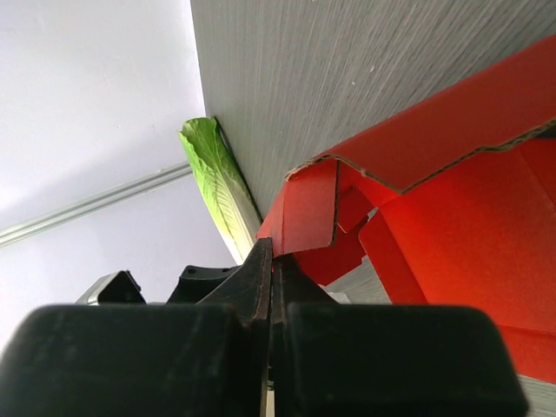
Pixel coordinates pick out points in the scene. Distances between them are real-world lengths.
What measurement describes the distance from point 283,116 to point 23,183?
0.63m

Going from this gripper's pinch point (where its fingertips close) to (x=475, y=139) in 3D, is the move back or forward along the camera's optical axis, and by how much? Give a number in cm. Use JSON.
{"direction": "back", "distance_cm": 6.2}

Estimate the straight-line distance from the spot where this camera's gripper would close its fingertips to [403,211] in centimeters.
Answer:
8.5

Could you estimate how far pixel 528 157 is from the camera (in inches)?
4.77

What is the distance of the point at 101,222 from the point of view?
0.86 metres

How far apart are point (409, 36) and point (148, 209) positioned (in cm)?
84.2

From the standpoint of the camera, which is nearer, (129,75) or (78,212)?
(129,75)

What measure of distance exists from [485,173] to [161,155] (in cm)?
78.5

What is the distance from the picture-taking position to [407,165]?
0.289ft

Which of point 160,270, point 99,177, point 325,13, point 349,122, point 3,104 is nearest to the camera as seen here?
point 325,13

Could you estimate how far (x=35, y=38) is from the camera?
0.44 m

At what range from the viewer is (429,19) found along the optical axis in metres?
0.14

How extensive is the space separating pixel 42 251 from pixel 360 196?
0.89 m

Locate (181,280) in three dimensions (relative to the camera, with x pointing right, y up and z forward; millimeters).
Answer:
(-86, -63, 297)

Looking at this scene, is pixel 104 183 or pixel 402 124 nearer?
pixel 402 124

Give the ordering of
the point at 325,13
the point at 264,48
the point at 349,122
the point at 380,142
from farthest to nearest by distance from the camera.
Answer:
1. the point at 264,48
2. the point at 349,122
3. the point at 325,13
4. the point at 380,142

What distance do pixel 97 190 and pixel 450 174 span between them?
85.4 centimetres

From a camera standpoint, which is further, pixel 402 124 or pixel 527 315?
pixel 527 315

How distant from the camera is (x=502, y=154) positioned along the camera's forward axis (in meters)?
0.13

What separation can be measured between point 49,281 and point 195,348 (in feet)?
3.10

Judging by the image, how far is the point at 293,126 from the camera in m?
0.31

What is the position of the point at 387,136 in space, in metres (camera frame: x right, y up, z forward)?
(0.030, 0.020, 0.096)

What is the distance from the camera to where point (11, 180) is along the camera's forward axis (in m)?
0.66

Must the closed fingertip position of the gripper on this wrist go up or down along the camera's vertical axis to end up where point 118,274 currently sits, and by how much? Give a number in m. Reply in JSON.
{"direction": "down", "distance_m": 0.036}

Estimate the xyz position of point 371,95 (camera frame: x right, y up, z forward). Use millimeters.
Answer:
(52, 64, 192)

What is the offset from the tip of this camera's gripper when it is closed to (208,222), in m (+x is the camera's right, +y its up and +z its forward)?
(-0.184, -0.021, 0.752)

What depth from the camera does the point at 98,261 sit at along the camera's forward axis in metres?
0.83
